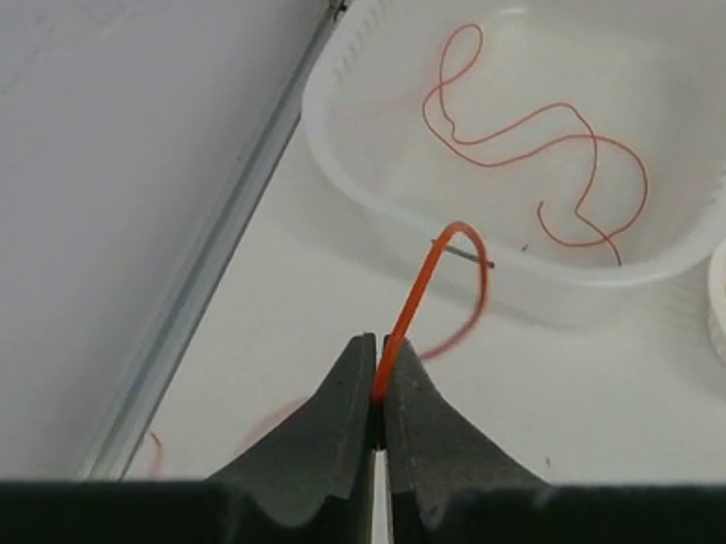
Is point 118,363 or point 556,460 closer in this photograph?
point 556,460

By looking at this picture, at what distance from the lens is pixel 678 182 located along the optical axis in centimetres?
57.3

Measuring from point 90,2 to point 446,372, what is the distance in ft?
1.160

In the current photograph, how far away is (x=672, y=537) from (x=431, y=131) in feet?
2.072

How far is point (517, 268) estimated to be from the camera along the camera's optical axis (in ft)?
1.453

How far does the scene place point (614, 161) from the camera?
61.0cm

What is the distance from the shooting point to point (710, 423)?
0.518 meters

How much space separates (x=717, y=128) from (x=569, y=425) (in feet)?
0.781

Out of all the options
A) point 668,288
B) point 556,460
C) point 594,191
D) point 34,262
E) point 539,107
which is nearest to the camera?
point 34,262

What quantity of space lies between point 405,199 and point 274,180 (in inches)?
4.67

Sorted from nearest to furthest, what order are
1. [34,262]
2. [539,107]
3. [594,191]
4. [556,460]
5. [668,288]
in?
[34,262]
[556,460]
[668,288]
[594,191]
[539,107]

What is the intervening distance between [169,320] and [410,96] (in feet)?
0.940

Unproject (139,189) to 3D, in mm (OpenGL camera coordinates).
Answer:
(-172, 64, -572)

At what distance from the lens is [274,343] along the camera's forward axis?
58.7cm

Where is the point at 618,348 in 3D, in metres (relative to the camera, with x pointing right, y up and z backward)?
(0.193, -0.058, -0.548)

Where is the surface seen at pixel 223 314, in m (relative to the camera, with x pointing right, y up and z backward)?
(-0.113, -0.035, -0.603)

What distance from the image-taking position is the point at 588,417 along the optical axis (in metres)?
0.531

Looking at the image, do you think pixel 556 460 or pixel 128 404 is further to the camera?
pixel 128 404

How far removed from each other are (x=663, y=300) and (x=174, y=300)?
0.405 meters

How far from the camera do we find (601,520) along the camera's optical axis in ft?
0.105

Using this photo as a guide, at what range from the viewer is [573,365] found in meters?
0.548

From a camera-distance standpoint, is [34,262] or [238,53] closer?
[34,262]

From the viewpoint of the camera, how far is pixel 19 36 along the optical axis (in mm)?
420
